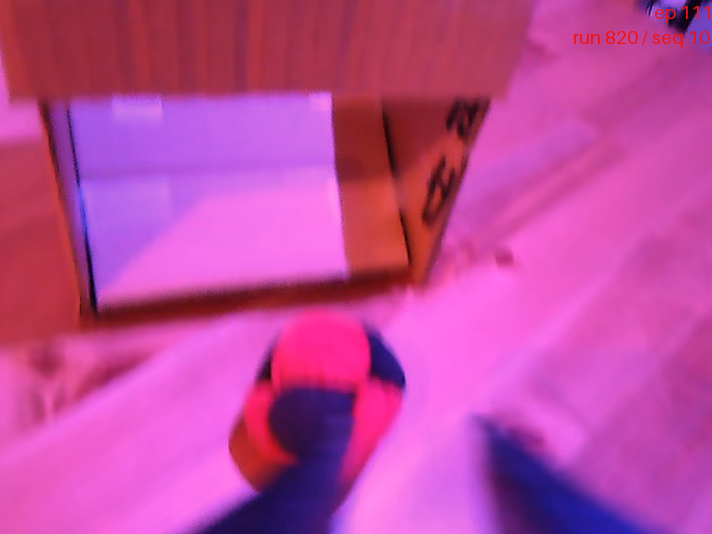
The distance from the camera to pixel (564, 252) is thirty-three centimetres.
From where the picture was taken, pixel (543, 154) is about thirty-nine centimetres away.
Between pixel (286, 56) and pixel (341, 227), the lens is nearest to pixel (286, 56).
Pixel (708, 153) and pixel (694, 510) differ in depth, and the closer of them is pixel (694, 510).
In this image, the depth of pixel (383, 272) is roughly twenty-nine centimetres.
